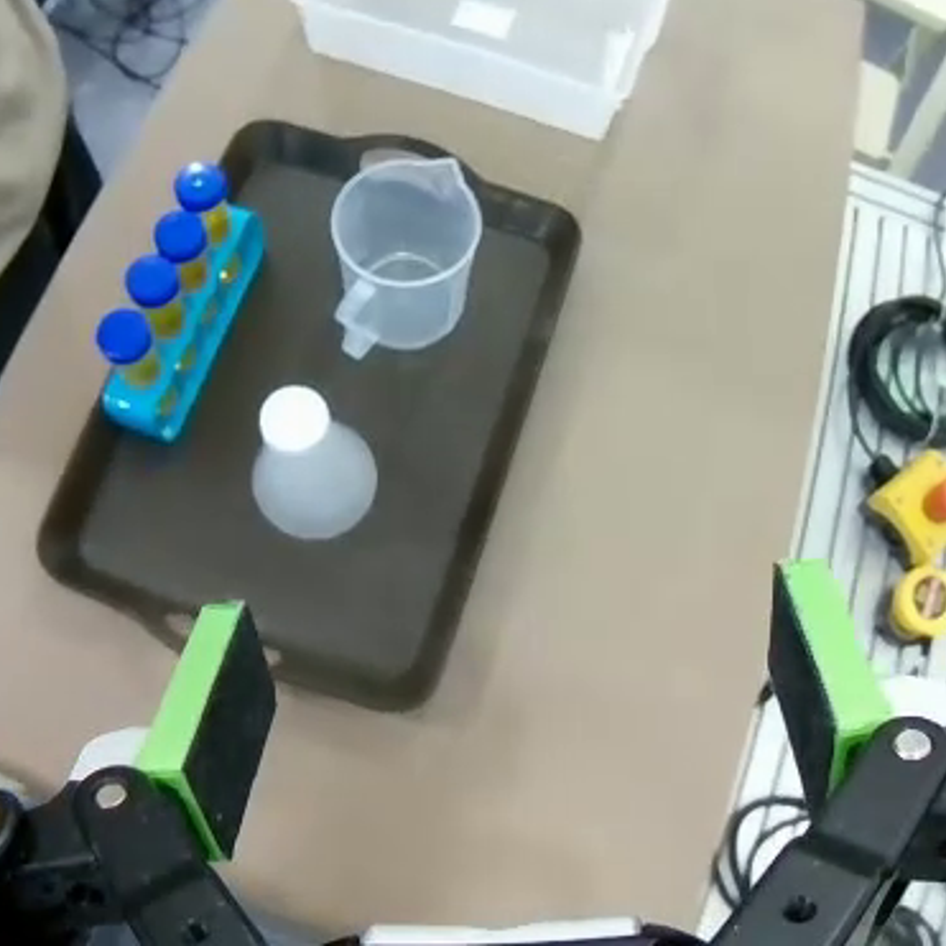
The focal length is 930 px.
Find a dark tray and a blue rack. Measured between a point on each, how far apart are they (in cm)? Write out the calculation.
Dark tray: pixel (156, 531), depth ≈ 61.8 cm
Blue rack: pixel (156, 409), depth ≈ 60.2 cm
Gap across the image ≈ 8.7 cm
Depth gap = 61.8 - 60.2 = 1.6 cm
Total distance = sqrt(gap across the image^2 + depth gap^2) = sqrt(8.7^2 + 1.6^2) = 8.8 cm
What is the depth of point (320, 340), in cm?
67.7
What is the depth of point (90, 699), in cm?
57.3
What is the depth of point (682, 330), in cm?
69.6
